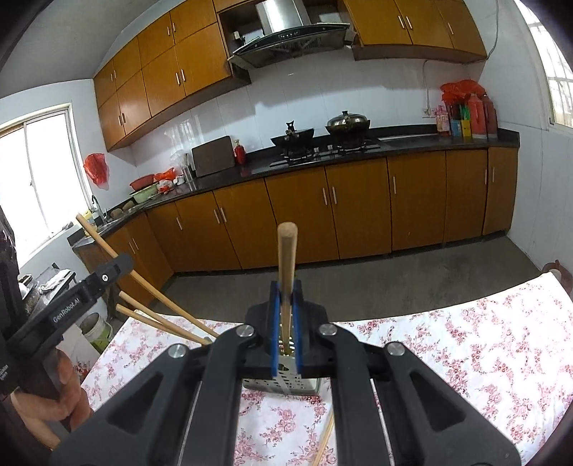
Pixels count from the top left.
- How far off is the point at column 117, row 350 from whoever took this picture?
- 39.2 cm.
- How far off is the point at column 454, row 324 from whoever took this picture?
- 28.7 cm.
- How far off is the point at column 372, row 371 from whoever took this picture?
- 6.4 cm.
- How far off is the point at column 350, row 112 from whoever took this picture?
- 148.7 cm.
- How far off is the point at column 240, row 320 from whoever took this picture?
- 129.1 cm.
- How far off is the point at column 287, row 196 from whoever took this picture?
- 134.2 cm.
